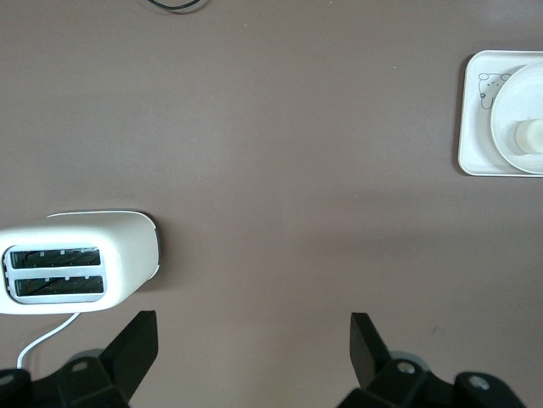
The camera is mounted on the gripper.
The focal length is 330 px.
- the cream two-slot toaster located at (75, 263) depth from viewpoint: 0.507 meters
- point-to-point distance the plate located at (520, 99)–the cream two-slot toaster located at (75, 263): 0.810 meters
- viewer distance to the plate located at (520, 99): 0.590 meters
- Euclidean distance pixel (39, 354) to pixel (38, 206): 0.295 meters
- depth to pixel (400, 203): 0.616 meters
- pixel (169, 181) depth from viewpoint: 0.606 meters
